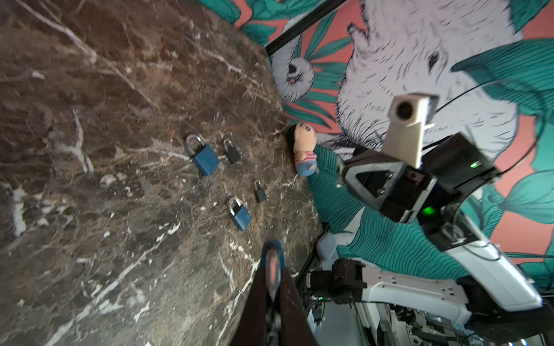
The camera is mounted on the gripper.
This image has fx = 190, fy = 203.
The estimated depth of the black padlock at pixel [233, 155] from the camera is 17 in.
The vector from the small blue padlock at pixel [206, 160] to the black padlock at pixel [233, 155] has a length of 3 in.
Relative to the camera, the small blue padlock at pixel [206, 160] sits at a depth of 14 in.
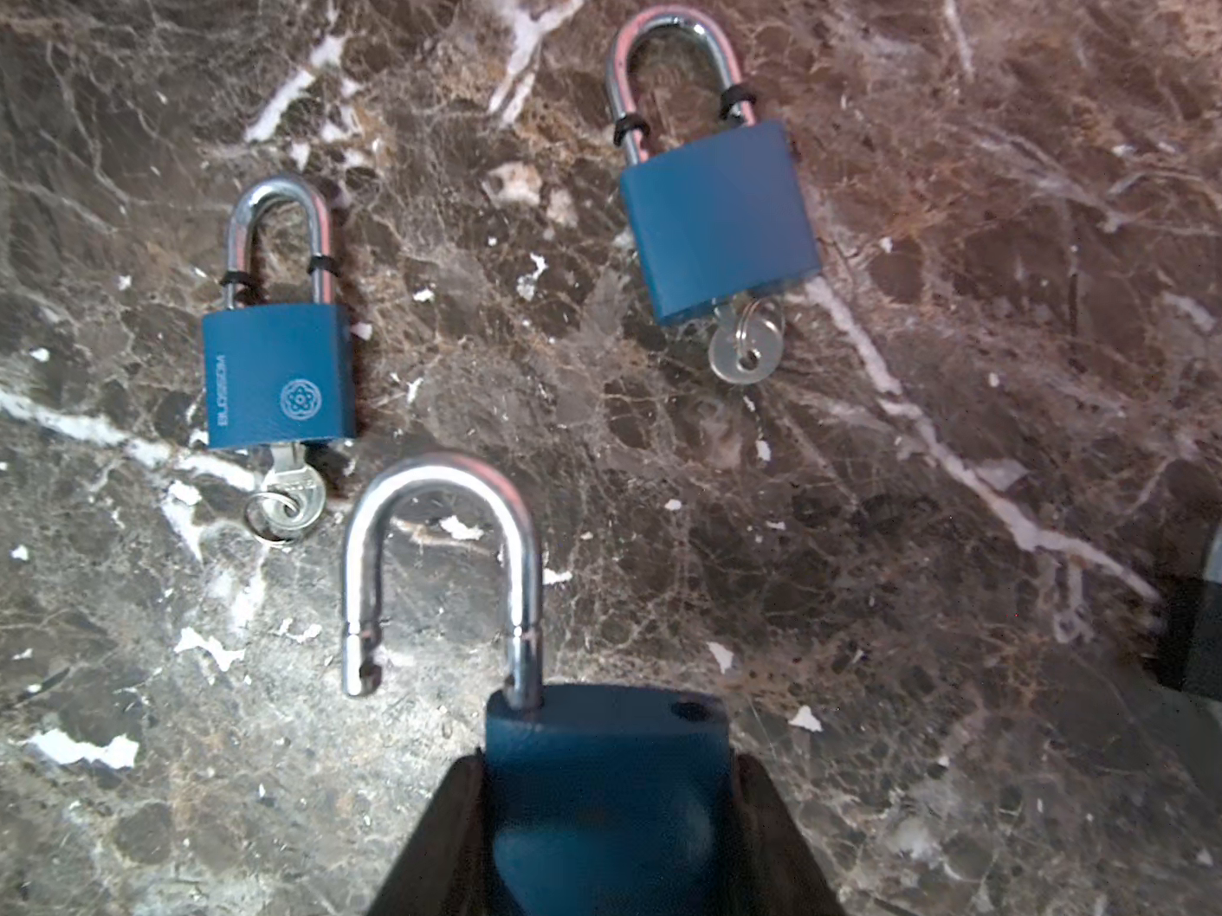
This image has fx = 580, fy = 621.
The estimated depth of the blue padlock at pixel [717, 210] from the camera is 6 in.
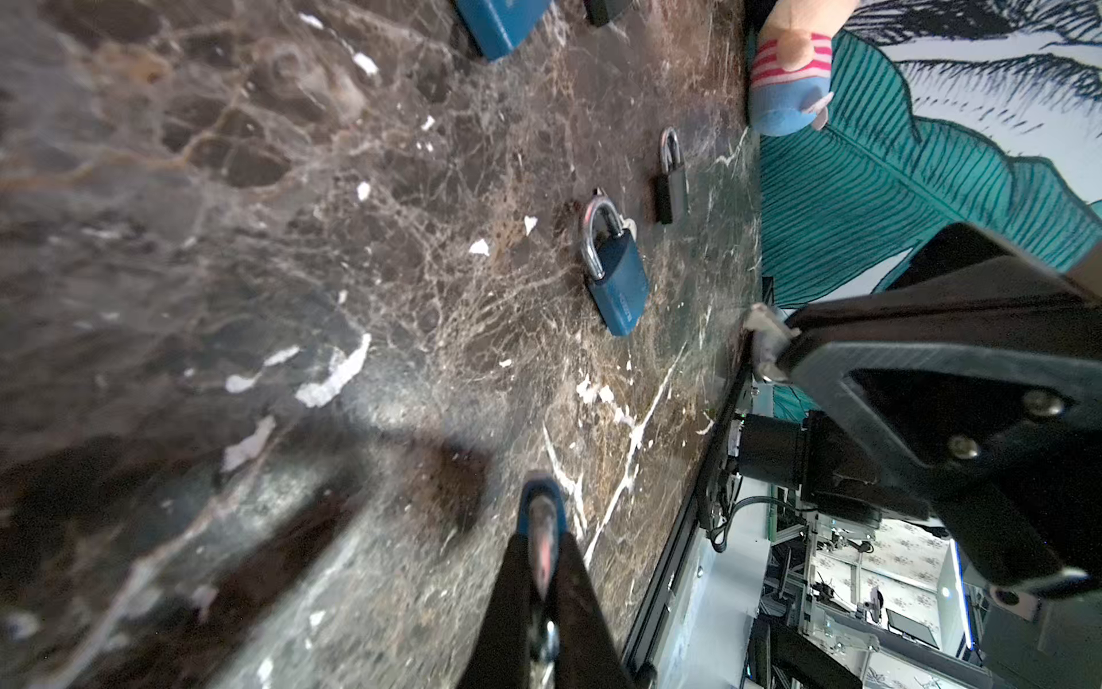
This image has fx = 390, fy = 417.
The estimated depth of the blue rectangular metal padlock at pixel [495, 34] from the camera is 5 in.
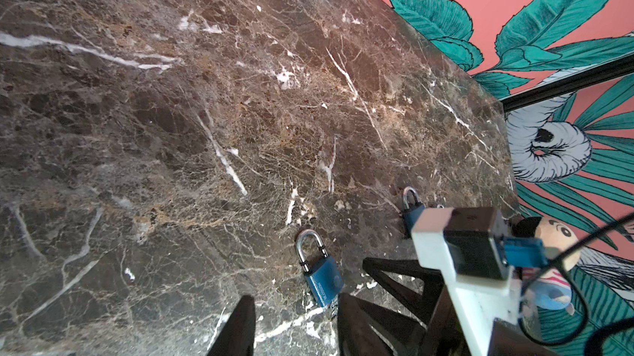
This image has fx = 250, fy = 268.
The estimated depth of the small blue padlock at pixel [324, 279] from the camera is 10 in.
